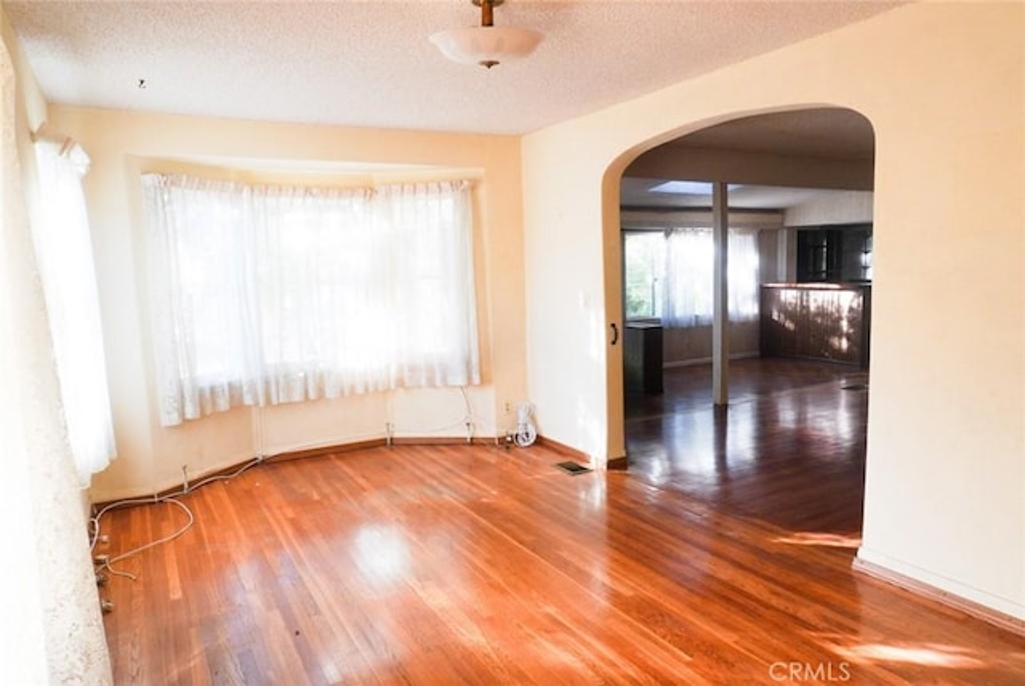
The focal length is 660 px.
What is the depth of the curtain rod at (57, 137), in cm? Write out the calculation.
Endpoints: (35, 129), (71, 149)
Actual size: about 19.5 cm
Size in the image = sqrt((71 - 35)^2 + (149 - 129)^2) = 41 px
Distance from the camera = focal length * actual size / size in the image = 660 * 19.5 / 41 = 313.9 cm
